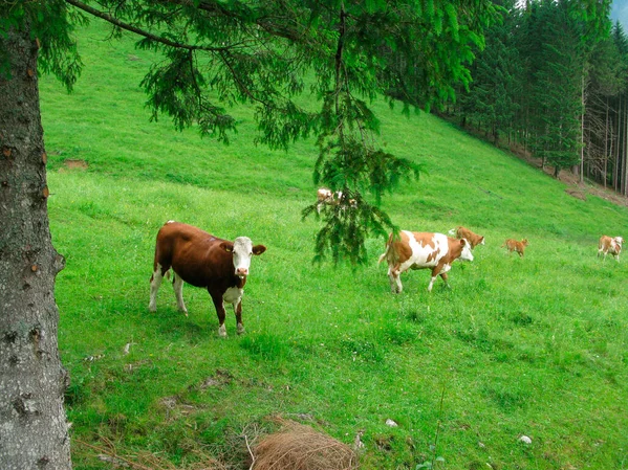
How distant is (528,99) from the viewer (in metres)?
55.2

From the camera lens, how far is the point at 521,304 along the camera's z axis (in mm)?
13167

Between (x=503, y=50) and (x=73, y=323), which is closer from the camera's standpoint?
(x=73, y=323)

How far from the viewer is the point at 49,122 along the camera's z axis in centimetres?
3002

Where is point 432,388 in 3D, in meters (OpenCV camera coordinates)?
(1.79, 2.33, 8.45)

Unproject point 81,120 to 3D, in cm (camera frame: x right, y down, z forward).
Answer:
(-1310, -643, 3142)

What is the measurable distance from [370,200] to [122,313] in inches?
199

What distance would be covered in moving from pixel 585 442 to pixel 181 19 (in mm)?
8106

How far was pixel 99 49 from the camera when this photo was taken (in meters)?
44.2

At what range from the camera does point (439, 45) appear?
5378 mm

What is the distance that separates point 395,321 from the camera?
422 inches

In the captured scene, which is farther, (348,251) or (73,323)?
(73,323)

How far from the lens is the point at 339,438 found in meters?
6.67

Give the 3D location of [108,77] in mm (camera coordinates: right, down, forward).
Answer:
(-14598, -11170, 39653)

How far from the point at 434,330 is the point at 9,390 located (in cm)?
772

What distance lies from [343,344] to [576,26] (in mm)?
5803

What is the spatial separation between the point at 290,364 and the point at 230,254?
2.04m

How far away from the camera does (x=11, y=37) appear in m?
4.94

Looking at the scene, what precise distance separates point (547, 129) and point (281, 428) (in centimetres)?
5082

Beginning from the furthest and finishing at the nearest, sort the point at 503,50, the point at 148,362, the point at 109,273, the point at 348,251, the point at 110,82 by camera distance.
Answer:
the point at 503,50, the point at 110,82, the point at 109,273, the point at 148,362, the point at 348,251

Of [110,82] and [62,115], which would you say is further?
[110,82]

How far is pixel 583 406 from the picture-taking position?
28.8 feet

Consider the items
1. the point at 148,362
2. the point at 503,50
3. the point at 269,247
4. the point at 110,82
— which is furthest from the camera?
the point at 503,50
